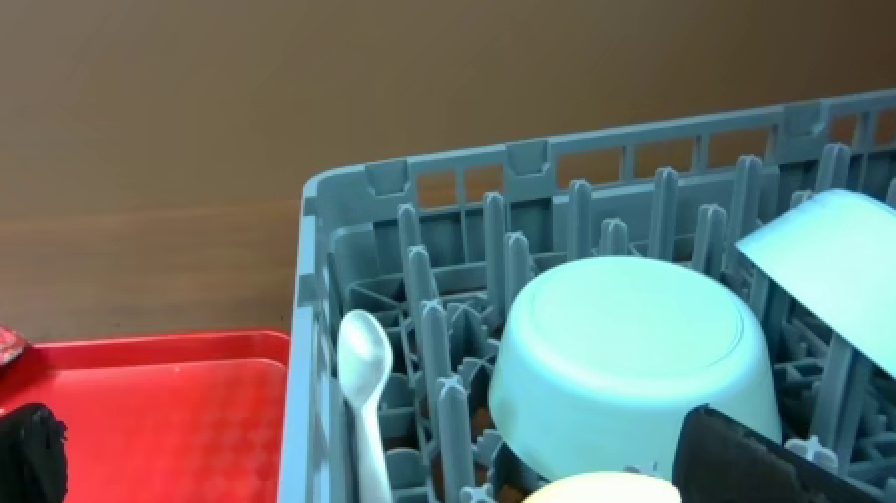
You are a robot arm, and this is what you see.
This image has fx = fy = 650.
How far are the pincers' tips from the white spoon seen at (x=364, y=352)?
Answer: 9.2 inches
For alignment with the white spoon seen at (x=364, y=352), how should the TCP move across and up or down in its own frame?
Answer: 0.1 inches to the left, 5.2 inches down
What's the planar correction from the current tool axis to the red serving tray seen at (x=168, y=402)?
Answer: 4.9 inches to the left, 8.1 inches down
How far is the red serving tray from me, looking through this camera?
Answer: 15.5 inches
